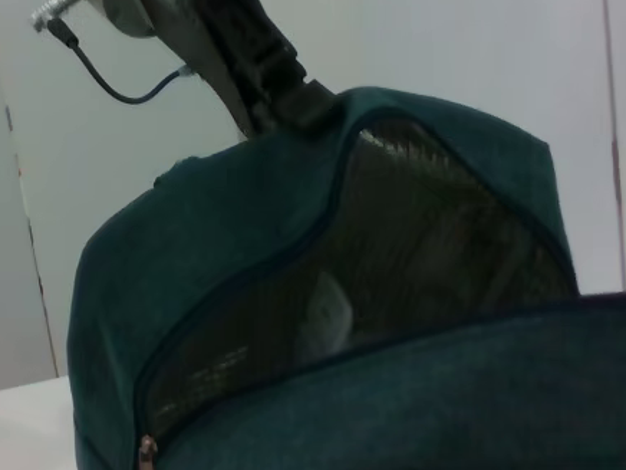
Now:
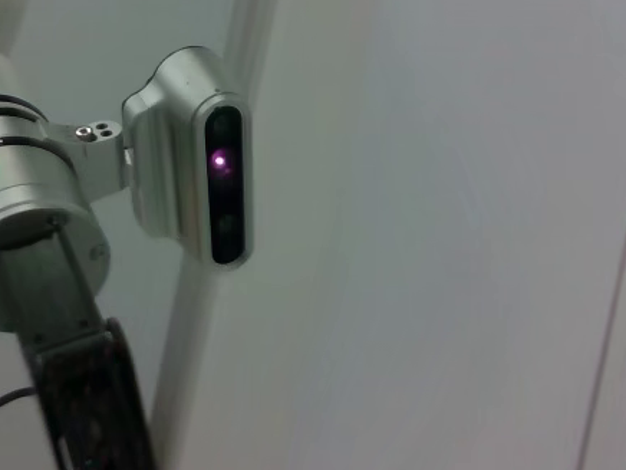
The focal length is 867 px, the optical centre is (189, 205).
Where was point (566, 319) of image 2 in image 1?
out of view
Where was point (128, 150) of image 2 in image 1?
out of view
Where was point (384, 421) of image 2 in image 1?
[443, 93]
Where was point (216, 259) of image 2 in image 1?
out of view
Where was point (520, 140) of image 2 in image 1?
out of view
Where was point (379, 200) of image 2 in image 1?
out of view
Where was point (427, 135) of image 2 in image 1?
out of view
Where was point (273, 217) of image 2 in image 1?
out of view
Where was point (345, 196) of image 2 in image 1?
out of view
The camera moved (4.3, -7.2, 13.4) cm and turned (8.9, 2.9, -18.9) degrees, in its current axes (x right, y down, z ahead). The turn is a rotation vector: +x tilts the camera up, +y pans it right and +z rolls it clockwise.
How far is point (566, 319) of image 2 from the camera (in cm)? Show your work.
In image 1: out of view, so can't triangulate
Depth ≈ 52.2 cm
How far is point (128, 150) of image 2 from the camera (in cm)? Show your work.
In image 1: out of view, so can't triangulate
Depth ≈ 38.0 cm
